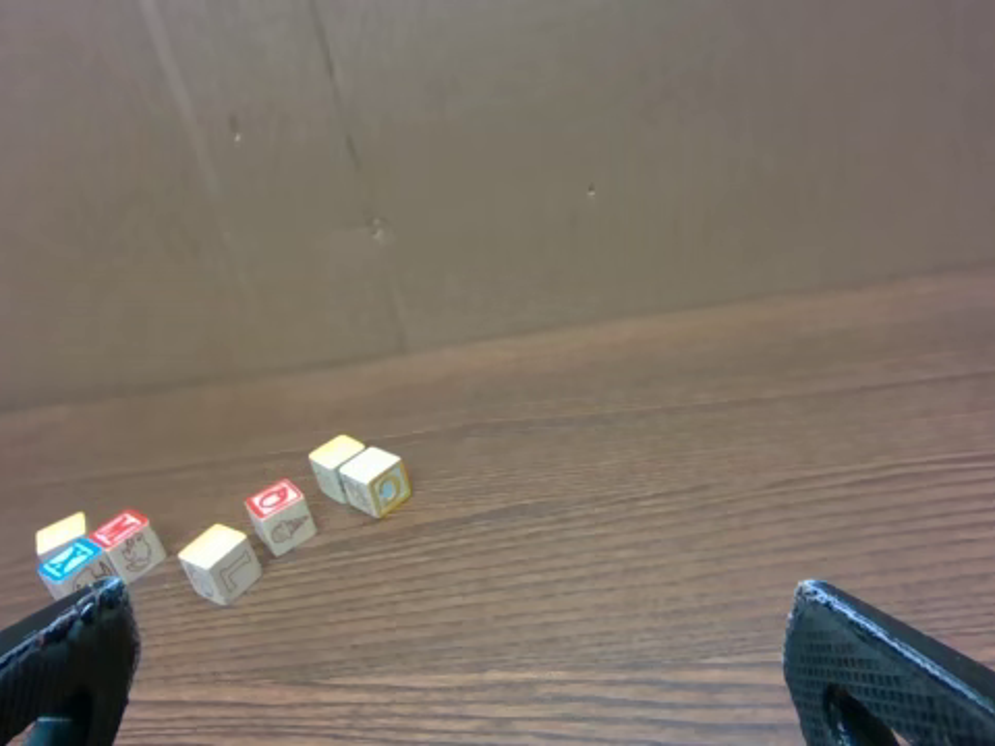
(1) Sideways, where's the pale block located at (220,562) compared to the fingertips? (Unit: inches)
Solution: Left 5.3 inches
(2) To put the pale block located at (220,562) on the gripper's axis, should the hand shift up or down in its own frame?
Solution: Down
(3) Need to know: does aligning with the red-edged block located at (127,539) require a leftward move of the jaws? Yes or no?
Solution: Yes
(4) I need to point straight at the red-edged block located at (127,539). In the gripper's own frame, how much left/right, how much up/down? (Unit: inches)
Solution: Left 8.1 inches / down 7.8 inches
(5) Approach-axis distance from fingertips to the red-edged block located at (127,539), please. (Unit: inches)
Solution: 10.3 inches
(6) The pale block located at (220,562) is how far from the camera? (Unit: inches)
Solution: 14.9 inches
